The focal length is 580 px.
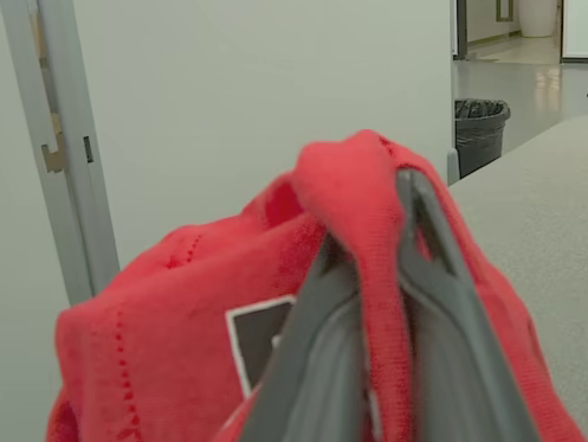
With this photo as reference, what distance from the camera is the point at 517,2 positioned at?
421.7 cm

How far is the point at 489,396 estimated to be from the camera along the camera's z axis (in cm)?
6.2

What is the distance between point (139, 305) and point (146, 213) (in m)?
0.78

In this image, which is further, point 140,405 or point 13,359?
point 13,359

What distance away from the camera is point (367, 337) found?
0.07 m

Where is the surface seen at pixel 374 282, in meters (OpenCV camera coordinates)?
(0.011, 0.008, 0.077)

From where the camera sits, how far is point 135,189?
851 millimetres

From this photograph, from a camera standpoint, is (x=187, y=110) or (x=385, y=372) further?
(x=187, y=110)

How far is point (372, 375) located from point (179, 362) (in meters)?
0.04

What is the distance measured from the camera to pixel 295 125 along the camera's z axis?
105.4cm

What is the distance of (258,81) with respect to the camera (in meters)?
0.97

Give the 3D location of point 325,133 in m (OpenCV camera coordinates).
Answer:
(0.063, -0.168, 1.113)

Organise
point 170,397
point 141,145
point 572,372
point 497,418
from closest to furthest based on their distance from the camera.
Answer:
point 497,418
point 170,397
point 572,372
point 141,145

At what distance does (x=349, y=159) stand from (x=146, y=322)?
46 millimetres

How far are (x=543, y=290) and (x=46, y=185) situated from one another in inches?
23.53

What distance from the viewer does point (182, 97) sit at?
872mm

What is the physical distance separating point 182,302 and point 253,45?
2.930 feet

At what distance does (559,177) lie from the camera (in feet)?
2.67

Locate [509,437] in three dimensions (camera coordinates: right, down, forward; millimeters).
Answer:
(22, 22, 58)

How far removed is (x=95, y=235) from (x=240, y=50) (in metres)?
0.36

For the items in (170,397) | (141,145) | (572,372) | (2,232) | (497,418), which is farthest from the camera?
(141,145)

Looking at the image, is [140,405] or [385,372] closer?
[385,372]

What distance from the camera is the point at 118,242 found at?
84.9cm
